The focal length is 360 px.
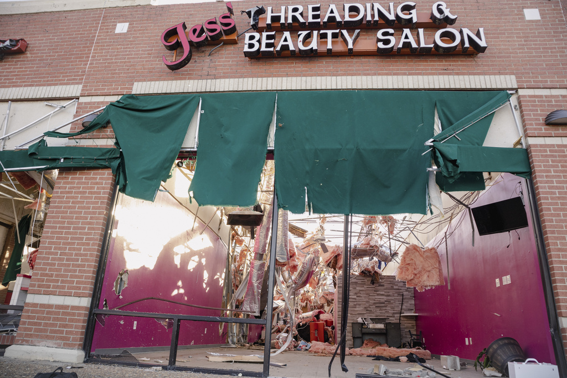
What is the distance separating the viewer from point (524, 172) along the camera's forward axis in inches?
240

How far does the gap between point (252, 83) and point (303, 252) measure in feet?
21.9

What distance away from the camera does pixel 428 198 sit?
20.1ft

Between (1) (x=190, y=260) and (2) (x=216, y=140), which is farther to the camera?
(1) (x=190, y=260)

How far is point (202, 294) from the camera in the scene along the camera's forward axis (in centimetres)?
1131

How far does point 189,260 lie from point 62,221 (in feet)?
14.1

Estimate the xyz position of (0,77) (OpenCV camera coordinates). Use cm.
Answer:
(-627, -246, 803)

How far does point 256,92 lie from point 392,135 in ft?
8.89

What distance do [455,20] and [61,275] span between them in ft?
28.4

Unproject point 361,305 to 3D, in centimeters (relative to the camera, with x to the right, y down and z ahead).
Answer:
(332, 499, 1550)

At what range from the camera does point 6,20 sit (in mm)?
8516

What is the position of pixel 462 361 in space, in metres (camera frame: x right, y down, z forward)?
(4.82, 4.67, 9.80)

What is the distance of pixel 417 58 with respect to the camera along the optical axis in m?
7.11

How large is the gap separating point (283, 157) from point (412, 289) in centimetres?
1184

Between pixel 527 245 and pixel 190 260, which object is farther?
pixel 190 260

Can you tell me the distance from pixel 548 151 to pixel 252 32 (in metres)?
5.98

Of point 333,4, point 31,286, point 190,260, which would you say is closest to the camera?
point 31,286

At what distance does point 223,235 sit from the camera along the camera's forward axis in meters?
14.2

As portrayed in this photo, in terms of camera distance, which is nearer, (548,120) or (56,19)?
(548,120)

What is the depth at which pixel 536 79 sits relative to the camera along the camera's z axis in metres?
6.67

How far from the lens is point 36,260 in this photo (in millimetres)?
6402

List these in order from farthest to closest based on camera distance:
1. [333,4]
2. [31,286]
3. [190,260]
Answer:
[190,260] → [333,4] → [31,286]

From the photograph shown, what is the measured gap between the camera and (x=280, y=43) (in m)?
7.21
